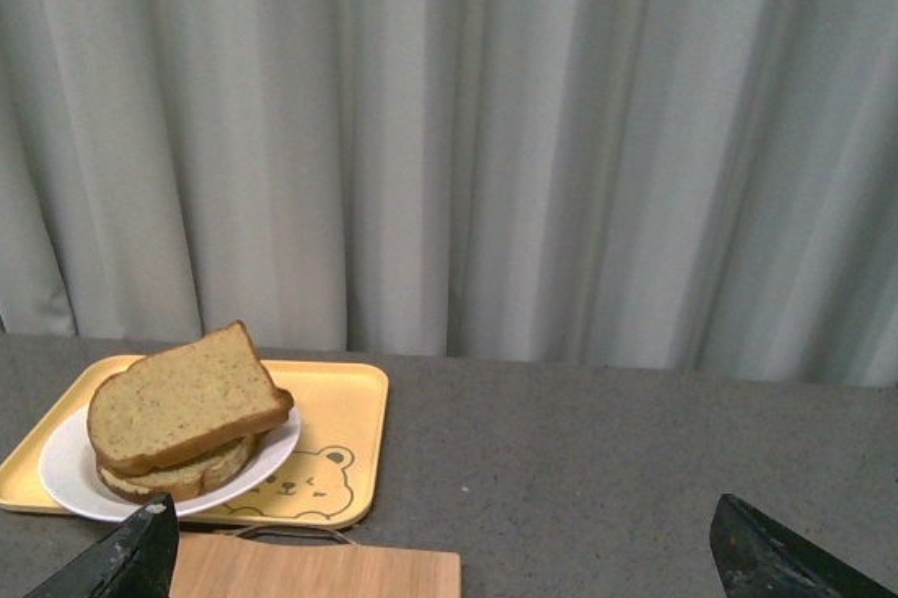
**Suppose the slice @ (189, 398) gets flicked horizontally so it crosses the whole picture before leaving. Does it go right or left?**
right

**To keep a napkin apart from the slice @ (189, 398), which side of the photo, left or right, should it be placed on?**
right

